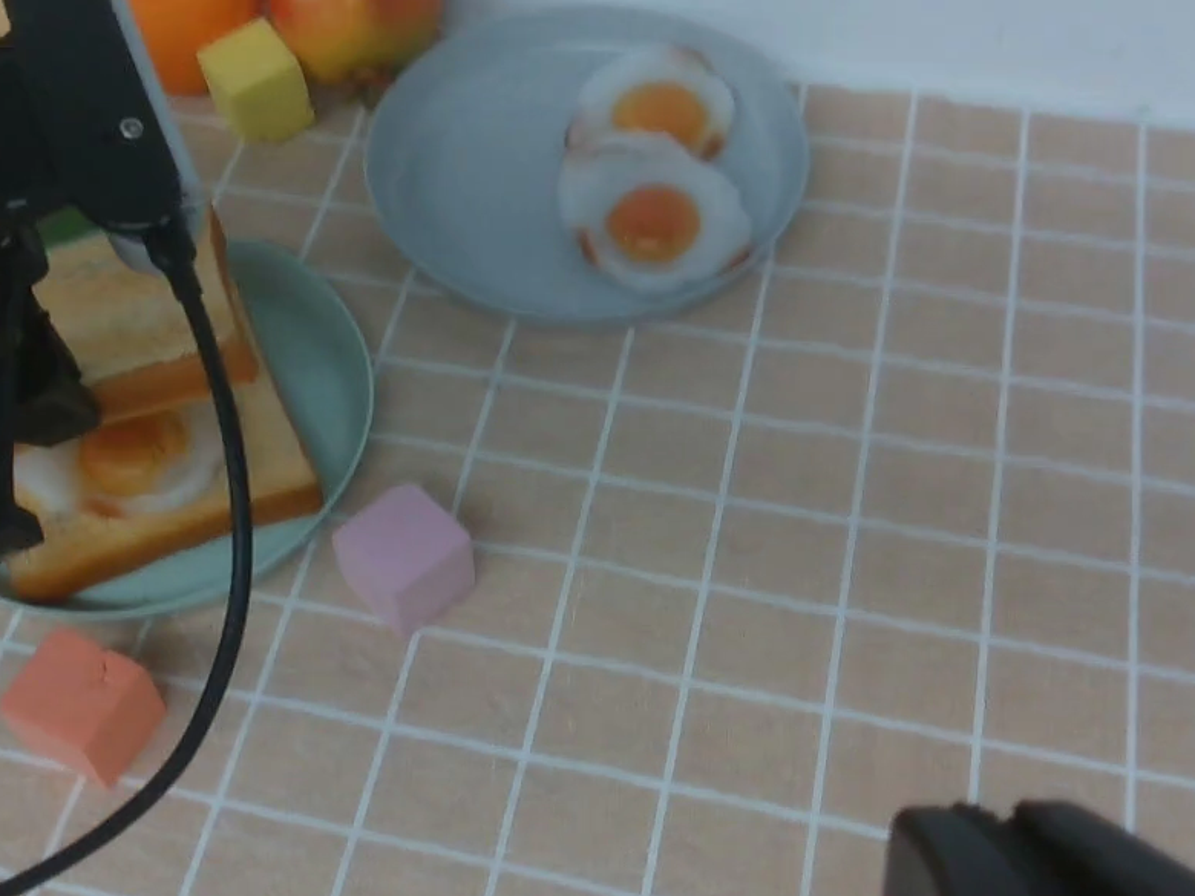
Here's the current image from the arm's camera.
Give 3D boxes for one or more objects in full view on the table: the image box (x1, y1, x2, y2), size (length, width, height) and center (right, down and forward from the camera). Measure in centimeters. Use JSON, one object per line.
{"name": "purple cube", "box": [332, 484, 475, 636], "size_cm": [3.8, 3.6, 3.5], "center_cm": [-6.8, 4.2, 48.4]}

